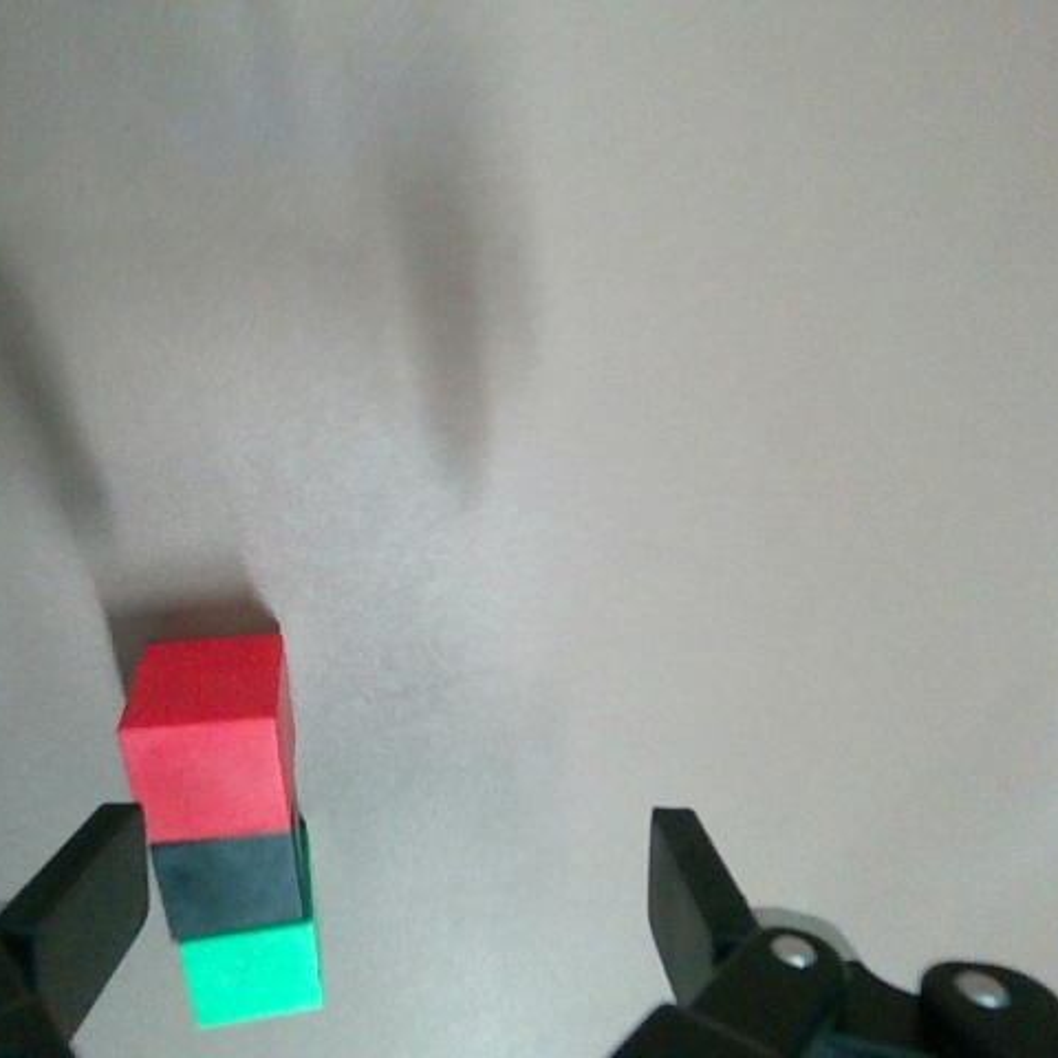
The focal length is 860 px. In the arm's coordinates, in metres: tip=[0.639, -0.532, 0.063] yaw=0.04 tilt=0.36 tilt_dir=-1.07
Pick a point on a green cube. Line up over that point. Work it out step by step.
Green cube: pixel (250, 975)
Going straight down, the gripper lands at: (370, 667)
Offset right in the picture ~ -0.035 m
Offset up in the picture ~ -0.053 m
Picture right, in the arm's axes = (cos(yaw), sin(yaw)) = (cos(0.04), sin(0.04)) = (0.999, 0.040)
Picture up, in the arm's axes = (-sin(yaw), cos(yaw)) = (-0.040, 0.999)
Move = offset right * picture right + offset up * picture up = -0.035 * (0.999, 0.040) + (-0.053) * (-0.040, 0.999) = (-0.033, -0.054) m
Target = tip + move = (0.639, -0.532) + (-0.033, -0.054) = (0.606, -0.586) m
Length of the move = sqrt((-0.033)**2 + (-0.054)**2) = 0.063 m
Already lined up (within 0.02 m)? 0.063 >= 0.02, so no
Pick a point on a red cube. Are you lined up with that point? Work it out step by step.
Red cube: pixel (206, 728)
Going straight down, the gripper lands at: (370, 667)
Offset right in the picture ~ -0.036 m
Offset up in the picture ~ 0.017 m (measured parallel to the ground, though from here the point appears below the landing spot)
Picture right, in the arm's axes = (cos(yaw), sin(yaw)) = (cos(0.04), sin(0.04)) = (0.999, 0.040)
Picture up, in the arm's axes = (-sin(yaw), cos(yaw)) = (-0.040, 0.999)
Move = offset right * picture right + offset up * picture up = -0.036 * (0.999, 0.040) + 0.017 * (-0.040, 0.999) = (-0.037, 0.016) m
Target = tip + move = (0.639, -0.532) + (-0.037, 0.016) = (0.602, -0.516) m
Length of the move = sqrt((-0.037)**2 + 0.016**2) = 0.040 m
Lined up (within 0.02 m)? 0.040 >= 0.02, so no
